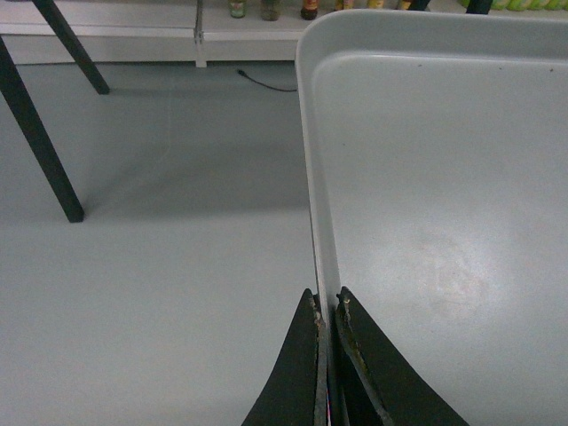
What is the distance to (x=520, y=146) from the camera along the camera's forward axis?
14.1 centimetres

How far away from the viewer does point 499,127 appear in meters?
0.147

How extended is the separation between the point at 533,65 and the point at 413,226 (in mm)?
120

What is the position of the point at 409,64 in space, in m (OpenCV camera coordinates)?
(0.055, -0.073, 0.167)

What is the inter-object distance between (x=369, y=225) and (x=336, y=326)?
1.57 inches

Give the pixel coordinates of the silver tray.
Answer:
(444, 177)

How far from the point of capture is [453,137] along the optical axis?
142mm

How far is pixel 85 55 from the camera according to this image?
1133 mm

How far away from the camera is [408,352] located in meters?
0.096

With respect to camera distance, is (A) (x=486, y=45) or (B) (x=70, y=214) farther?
(B) (x=70, y=214)

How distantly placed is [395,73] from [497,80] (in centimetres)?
4.8

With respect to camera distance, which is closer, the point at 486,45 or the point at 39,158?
the point at 486,45

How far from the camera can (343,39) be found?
16.1 cm

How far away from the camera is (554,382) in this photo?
107 millimetres

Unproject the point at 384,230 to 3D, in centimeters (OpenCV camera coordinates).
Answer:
(3.0, 0.3, 11.6)

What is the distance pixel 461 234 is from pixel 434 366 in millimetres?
45

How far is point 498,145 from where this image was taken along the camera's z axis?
0.461ft

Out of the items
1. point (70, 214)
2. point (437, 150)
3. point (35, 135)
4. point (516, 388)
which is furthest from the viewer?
point (70, 214)

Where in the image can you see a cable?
(242, 73)
